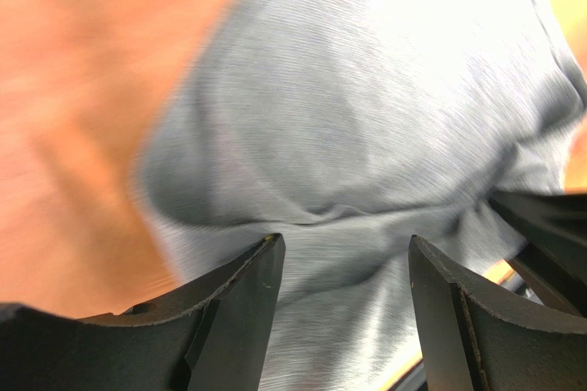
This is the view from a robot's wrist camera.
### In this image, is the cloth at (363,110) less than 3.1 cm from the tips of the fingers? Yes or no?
No

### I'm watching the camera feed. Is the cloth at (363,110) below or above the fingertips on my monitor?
Above

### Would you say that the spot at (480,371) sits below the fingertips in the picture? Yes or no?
Yes

